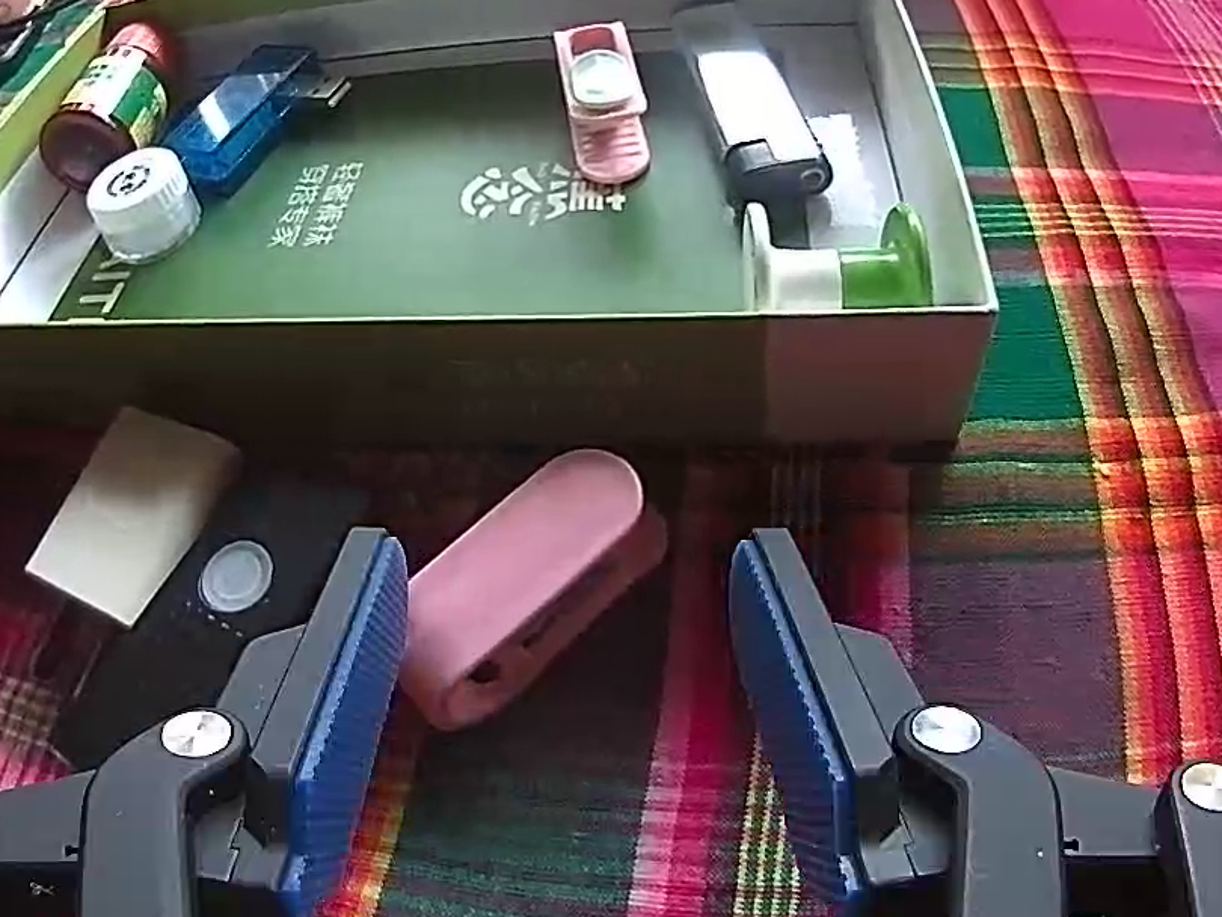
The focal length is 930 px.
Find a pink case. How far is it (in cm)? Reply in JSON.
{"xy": [519, 585], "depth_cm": 12.8}
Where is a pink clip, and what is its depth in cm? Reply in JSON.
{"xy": [595, 55], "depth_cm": 21.5}
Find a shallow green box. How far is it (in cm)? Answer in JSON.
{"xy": [17, 340], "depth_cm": 16.5}
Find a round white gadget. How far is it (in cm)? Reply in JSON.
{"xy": [142, 204], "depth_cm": 21.2}
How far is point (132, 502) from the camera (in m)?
0.152
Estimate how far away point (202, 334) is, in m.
0.155
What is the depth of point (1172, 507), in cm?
13.9
